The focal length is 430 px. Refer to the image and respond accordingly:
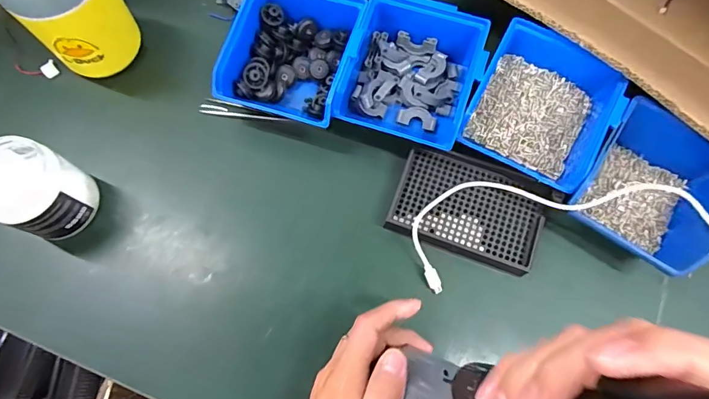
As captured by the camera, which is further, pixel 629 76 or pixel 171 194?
pixel 171 194

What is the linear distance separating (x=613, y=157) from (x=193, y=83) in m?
0.46

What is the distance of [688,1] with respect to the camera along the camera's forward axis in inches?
18.96

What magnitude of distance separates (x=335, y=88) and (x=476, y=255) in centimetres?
20.1

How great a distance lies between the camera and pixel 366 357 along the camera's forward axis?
0.31 m

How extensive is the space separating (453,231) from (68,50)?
41.2cm

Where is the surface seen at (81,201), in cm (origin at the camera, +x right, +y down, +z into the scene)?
(-25.4, 0.1, 38.6)

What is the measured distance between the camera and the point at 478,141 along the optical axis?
16.81 inches

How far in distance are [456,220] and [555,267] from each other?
98mm

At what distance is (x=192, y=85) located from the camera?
499 mm

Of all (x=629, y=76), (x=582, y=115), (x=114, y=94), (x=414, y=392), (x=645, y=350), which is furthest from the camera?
(x=114, y=94)

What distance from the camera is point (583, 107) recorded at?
43.7 cm

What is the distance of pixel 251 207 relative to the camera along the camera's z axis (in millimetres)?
460

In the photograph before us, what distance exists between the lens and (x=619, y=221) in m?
0.42

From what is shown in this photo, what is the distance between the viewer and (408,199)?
41.6 centimetres

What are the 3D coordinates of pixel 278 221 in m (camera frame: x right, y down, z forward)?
(-0.081, 0.023, 0.452)

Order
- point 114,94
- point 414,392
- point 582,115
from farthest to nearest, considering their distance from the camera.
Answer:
1. point 114,94
2. point 582,115
3. point 414,392

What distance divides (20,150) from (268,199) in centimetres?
23.4

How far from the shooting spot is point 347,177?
0.45 m

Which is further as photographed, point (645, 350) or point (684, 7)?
point (684, 7)

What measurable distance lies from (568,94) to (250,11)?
32.4 cm

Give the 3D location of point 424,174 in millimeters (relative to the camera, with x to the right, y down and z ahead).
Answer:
(68, -24, 425)

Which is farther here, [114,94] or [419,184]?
[114,94]
